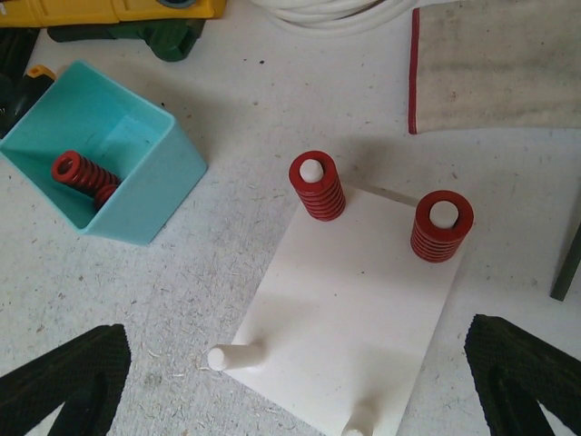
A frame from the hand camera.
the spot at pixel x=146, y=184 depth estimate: 266 mm
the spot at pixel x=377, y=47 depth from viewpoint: 320 mm
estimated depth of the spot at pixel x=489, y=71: 265 mm
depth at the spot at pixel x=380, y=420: 211 mm
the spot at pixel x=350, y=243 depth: 252 mm
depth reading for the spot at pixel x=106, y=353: 86 mm
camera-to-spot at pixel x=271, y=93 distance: 333 mm
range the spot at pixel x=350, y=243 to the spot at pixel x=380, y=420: 112 mm
